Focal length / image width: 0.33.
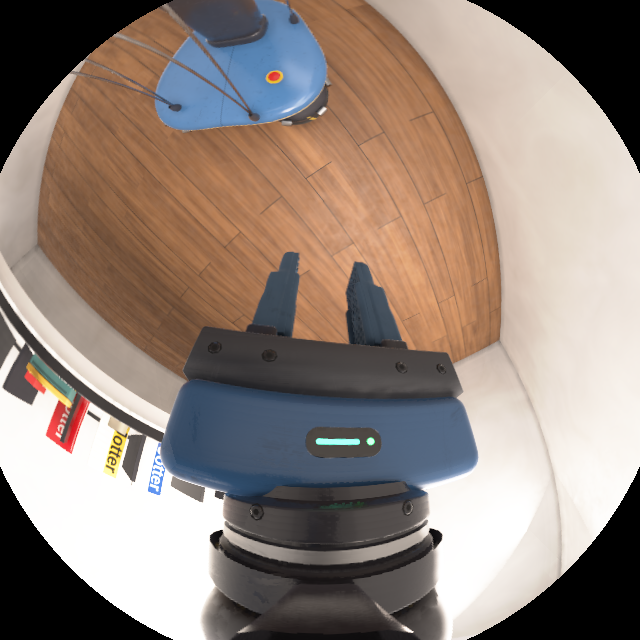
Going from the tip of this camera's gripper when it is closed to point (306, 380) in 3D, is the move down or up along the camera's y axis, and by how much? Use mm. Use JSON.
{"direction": "down", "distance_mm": 51}

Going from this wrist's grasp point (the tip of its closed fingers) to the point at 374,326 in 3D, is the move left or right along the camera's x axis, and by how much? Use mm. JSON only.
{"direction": "right", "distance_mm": 22}

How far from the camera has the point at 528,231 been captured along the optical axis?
536 millimetres

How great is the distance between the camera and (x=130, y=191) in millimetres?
652

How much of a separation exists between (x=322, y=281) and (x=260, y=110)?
846mm

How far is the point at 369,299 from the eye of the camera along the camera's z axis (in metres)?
0.110

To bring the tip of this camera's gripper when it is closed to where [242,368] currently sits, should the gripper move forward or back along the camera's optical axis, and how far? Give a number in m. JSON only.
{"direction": "back", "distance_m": 0.093}

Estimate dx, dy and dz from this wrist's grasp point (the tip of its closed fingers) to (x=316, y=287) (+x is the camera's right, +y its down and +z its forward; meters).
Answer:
(-0.022, -0.141, 0.978)

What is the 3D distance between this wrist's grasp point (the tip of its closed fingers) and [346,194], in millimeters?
818

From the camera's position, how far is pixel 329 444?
4.4cm

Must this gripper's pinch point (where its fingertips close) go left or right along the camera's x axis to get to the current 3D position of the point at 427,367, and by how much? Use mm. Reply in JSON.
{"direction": "right", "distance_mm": 36}

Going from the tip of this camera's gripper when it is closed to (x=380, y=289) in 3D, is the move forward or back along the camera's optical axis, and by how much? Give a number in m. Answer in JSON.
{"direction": "back", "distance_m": 0.031}

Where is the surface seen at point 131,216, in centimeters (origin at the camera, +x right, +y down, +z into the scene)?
(-105.6, -58.0, 75.0)

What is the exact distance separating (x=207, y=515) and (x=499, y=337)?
272.3 cm

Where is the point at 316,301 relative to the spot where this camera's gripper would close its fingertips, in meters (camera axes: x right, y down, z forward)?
(-0.023, -0.071, 1.044)

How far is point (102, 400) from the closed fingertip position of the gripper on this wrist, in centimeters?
48.9

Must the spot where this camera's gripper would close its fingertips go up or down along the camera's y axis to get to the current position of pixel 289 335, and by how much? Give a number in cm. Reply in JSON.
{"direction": "down", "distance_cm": 4.0}

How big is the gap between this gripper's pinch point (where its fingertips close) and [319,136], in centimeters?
82.7

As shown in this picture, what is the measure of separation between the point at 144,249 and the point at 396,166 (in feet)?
4.573

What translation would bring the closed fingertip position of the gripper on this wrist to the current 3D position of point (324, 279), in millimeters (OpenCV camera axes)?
(21, -178, 943)
